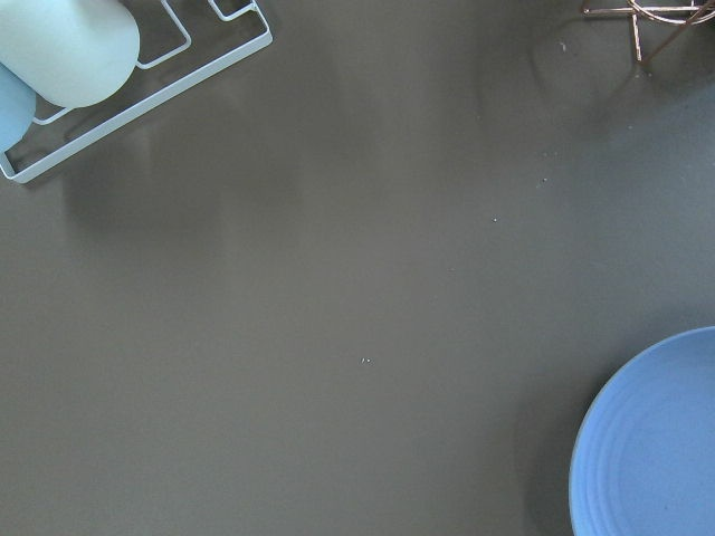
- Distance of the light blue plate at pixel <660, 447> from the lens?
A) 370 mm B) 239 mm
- A
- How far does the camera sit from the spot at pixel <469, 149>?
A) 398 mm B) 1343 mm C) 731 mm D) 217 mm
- A
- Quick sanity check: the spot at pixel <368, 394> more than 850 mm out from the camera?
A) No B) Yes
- A
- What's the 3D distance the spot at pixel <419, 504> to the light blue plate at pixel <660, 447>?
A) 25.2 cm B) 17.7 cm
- B
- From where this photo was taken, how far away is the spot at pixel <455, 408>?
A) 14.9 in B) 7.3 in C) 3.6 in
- A
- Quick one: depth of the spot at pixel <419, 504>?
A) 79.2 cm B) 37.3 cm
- B
